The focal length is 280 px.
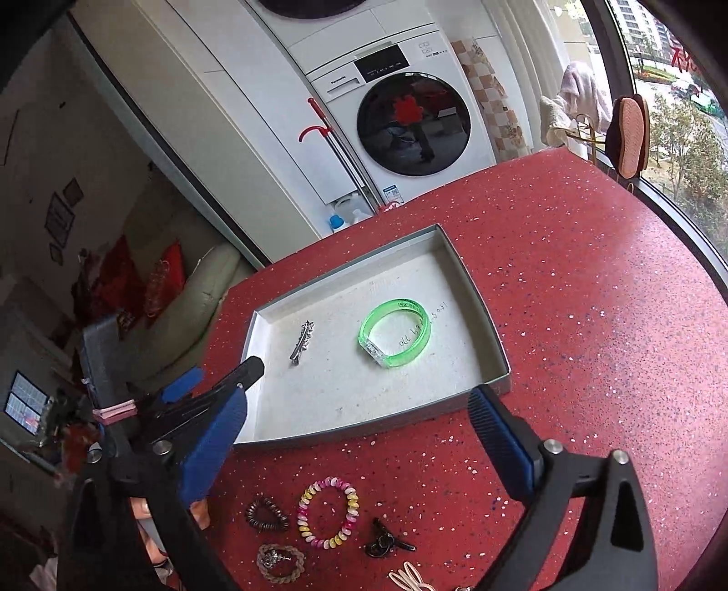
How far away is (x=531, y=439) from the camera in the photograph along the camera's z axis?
0.070 m

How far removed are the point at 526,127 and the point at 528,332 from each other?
4.396 ft

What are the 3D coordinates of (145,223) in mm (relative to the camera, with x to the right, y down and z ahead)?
(-1312, -540, 1317)

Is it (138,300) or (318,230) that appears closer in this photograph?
(318,230)

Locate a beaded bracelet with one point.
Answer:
(328, 511)

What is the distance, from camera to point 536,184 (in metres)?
0.321

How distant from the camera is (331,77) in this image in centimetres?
82.4

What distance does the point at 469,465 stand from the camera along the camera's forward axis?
0.180 meters

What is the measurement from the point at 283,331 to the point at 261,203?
0.780 metres

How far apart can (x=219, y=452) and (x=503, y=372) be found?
0.204 m

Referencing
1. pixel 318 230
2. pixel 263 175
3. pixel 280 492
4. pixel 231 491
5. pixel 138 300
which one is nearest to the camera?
pixel 280 492

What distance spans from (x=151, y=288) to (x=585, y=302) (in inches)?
67.16

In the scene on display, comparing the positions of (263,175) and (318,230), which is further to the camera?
(318,230)

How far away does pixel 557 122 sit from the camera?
480 mm

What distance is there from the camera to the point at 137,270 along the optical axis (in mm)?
1428

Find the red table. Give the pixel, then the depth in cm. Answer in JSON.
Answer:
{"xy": [591, 318], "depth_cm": 18.8}

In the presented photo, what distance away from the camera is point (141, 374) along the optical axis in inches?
44.63

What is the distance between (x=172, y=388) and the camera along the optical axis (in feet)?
0.763

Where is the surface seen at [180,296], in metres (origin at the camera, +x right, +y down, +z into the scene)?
(-0.750, -0.062, 1.027)
